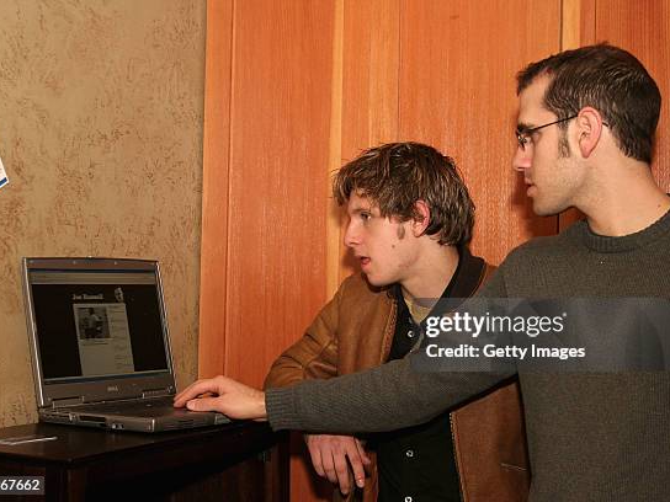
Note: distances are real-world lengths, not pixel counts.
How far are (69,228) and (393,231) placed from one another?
0.74 meters

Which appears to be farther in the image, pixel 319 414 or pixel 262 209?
pixel 262 209

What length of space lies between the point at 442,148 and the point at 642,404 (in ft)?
3.74

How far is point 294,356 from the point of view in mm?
2202

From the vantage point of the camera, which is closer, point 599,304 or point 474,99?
point 599,304

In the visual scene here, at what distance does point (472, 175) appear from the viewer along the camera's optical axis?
2.39 m

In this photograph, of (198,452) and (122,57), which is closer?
(198,452)

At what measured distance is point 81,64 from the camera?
204cm

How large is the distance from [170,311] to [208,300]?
0.15 metres

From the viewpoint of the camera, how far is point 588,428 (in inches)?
58.4

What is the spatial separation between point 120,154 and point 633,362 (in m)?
1.30

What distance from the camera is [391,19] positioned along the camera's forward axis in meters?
2.49

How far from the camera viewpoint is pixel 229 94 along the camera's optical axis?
249 cm

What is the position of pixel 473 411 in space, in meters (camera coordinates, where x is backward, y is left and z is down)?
(-1.91, -0.30, 0.35)

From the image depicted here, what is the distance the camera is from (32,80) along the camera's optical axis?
1.91 m

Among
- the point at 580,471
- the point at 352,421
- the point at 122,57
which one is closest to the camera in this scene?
the point at 580,471

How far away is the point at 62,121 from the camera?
78.2 inches

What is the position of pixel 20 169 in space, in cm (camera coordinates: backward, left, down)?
(-188, 66, -17)

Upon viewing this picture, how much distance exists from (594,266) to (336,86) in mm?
1213

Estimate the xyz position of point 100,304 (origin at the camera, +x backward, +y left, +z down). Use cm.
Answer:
(-197, 52, 12)

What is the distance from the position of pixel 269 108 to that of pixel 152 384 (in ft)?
2.87

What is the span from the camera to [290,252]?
2.55 meters

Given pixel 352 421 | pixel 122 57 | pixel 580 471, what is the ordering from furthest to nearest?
pixel 122 57 → pixel 352 421 → pixel 580 471
